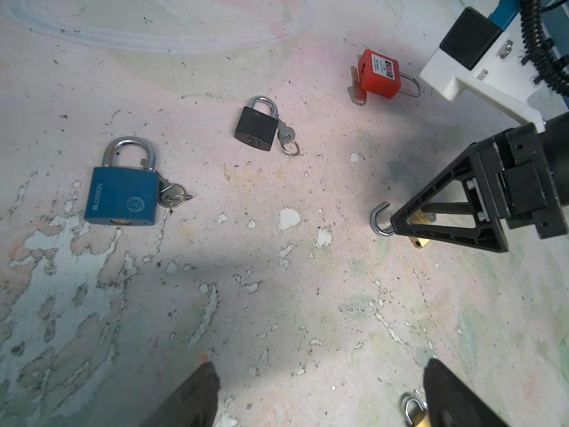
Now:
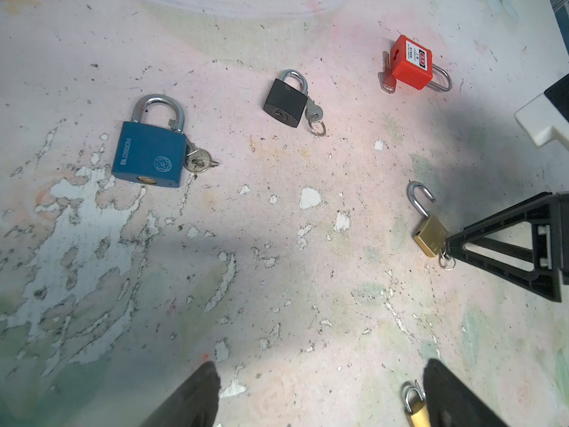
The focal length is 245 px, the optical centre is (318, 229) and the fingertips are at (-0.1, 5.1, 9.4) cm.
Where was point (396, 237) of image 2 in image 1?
[380, 245]
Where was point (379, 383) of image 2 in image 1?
[377, 397]
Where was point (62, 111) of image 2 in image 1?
[33, 165]
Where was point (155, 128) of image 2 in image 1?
[126, 169]
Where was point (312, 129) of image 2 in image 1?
[285, 150]
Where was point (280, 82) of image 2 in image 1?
[249, 109]
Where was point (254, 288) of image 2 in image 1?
[238, 316]
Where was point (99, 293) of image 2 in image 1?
[78, 341]
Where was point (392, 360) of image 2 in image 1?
[388, 372]
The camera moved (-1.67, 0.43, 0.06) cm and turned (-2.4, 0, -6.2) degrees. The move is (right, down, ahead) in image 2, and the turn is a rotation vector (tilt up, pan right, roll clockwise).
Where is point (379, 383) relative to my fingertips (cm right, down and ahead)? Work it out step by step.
Match in image 1: (377, 397)
Lens distortion: small
With the camera's turn undone = (377, 397) rotated by (2.4, 0, 6.2) degrees = (358, 388)
Shift in x = 358 - 379 = -21 px
Pixels from centre = 358 - 318 = 40 px
Depth = (focal length * move right - pixels from centre * move ahead) / shift = (245 * (-1.67) - 40 * 0.06) / (-21) = (-409.15 - 2.4) / (-21) = -411.55 / (-21) = 19.6 cm
Right of the camera ~ 4.9 cm
Down from the camera ~ 11.4 cm
From the fingertips = (right, down, depth) - fingertips = (4.9, 11.4, 19.6) - (-0.1, 5.1, 9.4) = (5.0, 6.3, 10.2) cm
Between the fingers? no
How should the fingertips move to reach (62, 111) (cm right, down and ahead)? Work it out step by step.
Match in image 1: (33, 165)
Lens distortion: small
With the camera's turn undone = (33, 165) rotated by (2.4, 0, 6.2) degrees = (38, 123)
Shift in x = 38 - 62 = -24 px
Pixels from centre = 38 - 318 = -280 px
Depth = (focal length * move right - pixels from centre * move ahead) / shift = (245 * (-1.67) - (-280) * 0.06) / (-24) = (-409.15 - (-16.8)) / (-24) = -392.35 / (-24) = 16.3 cm
Right of the camera ~ -17.0 cm
Down from the camera ~ -7.4 cm
From the fingertips = (right, down, depth) - fingertips = (-17.0, -7.4, 16.3) - (-0.1, 5.1, 9.4) = (-16.9, -12.5, 6.9) cm
Between the fingers? no
